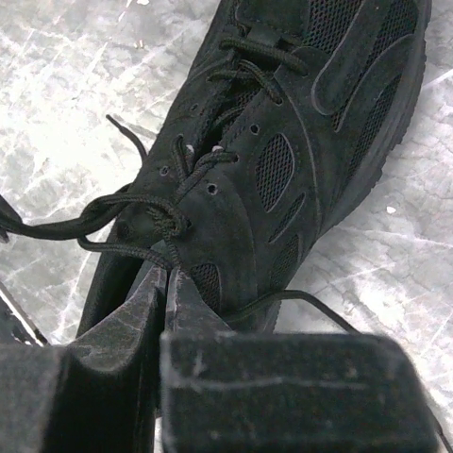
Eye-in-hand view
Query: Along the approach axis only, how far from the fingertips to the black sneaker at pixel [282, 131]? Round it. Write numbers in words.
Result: five centimetres
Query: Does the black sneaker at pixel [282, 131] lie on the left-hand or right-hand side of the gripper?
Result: right
